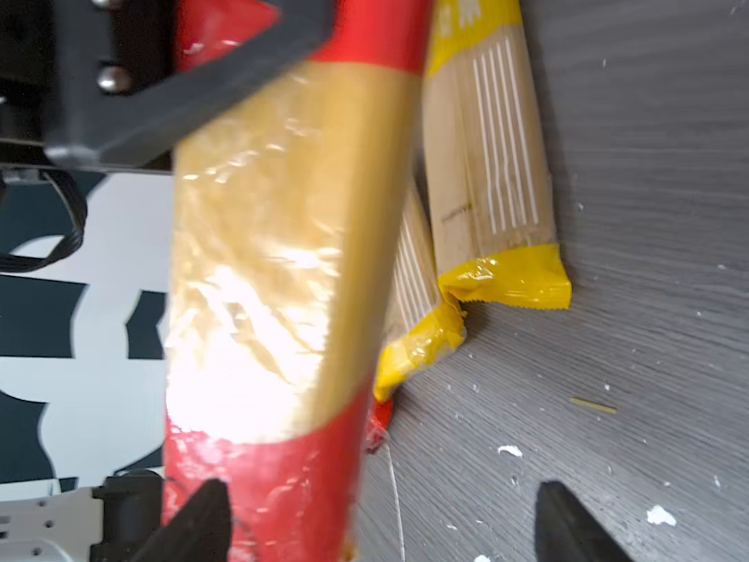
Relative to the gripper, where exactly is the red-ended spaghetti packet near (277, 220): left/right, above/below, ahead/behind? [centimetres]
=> Head 2.9 centimetres left, 3.0 centimetres up and 6.2 centimetres forward.
